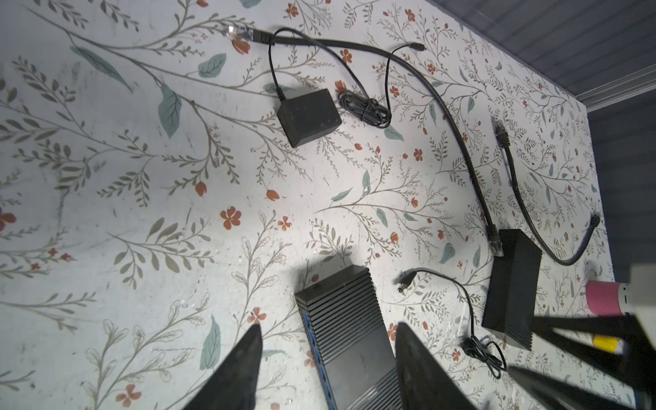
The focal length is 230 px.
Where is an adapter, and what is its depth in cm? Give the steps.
Position in the image: (308, 115)
Endpoints: (282, 126), (334, 104)
Size in the image = √((334 − 282)² + (126 − 104)²) = 56 px
Actual size ≈ 5.3 cm
Distance = focal length × actual size / size in the image = 230 × 5.3 / 56 = 21.8 cm
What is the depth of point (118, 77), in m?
0.170
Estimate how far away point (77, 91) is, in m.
0.159
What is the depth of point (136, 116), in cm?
17.2
